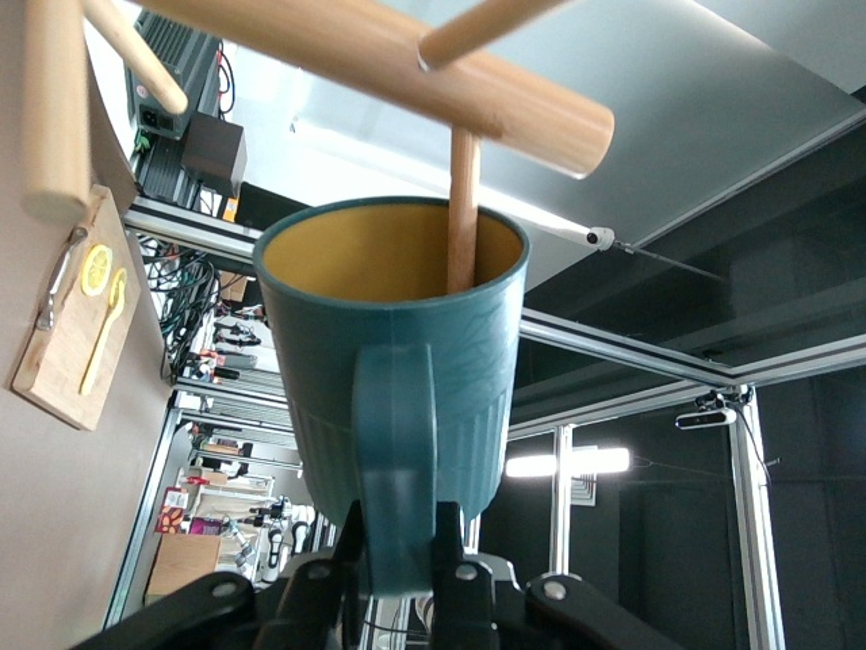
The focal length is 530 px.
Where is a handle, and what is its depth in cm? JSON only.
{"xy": [394, 447], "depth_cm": 10.8}
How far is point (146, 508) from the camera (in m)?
1.958
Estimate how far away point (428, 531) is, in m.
0.124
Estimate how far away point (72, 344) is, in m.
0.591
